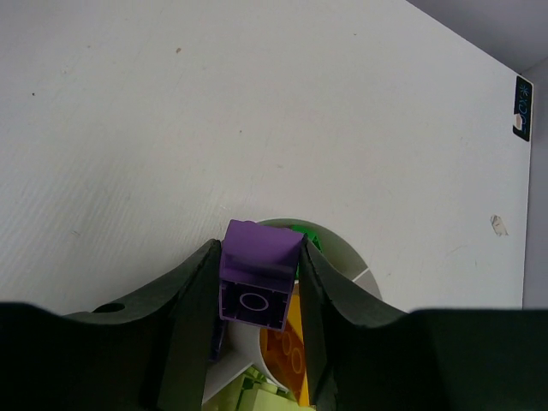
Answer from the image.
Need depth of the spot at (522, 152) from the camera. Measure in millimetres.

approximately 483 millimetres

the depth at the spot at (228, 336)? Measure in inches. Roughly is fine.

approximately 9 inches

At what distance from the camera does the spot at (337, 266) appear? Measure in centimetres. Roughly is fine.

approximately 25 centimetres

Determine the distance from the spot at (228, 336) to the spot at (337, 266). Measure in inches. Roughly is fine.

approximately 4 inches

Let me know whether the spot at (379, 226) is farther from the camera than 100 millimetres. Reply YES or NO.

YES

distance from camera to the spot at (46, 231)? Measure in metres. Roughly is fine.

approximately 0.26 metres

